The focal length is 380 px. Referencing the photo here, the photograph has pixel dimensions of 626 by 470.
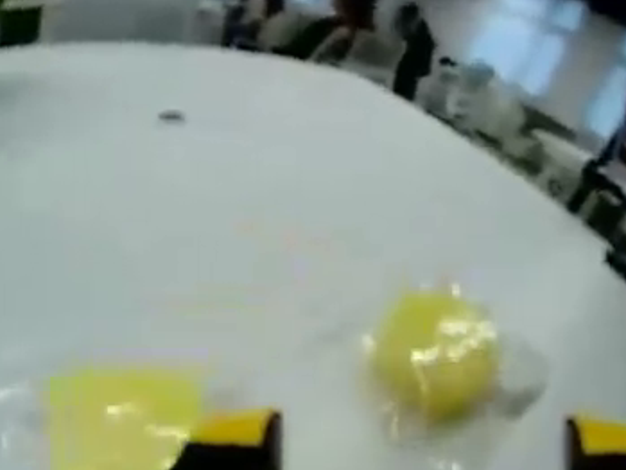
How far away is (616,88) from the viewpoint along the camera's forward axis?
288.2cm

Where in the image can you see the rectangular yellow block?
(113,433)

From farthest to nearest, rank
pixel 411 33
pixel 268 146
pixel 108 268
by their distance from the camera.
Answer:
pixel 411 33
pixel 268 146
pixel 108 268

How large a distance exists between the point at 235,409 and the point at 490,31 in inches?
206.72

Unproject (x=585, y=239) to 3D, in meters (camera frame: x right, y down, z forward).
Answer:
(0.480, 0.007, 0.542)

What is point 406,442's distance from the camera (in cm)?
18.1

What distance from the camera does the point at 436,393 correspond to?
0.18 meters

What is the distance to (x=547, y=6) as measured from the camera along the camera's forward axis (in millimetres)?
3350

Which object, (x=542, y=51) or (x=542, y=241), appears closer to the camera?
(x=542, y=241)

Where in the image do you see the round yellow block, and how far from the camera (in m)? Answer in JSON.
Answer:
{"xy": [436, 352], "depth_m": 0.191}

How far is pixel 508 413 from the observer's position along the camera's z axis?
0.677 ft

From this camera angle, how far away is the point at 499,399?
21.7 centimetres

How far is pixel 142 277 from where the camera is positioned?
0.24 m

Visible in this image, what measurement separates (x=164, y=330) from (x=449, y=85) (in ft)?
11.15

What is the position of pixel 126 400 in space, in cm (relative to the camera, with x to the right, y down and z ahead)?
(-7.9, 6.2, 12.7)

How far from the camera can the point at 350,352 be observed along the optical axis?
0.755 ft

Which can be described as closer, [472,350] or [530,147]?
[472,350]

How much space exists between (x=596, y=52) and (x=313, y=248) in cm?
459.7

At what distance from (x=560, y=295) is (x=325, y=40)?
1896 millimetres
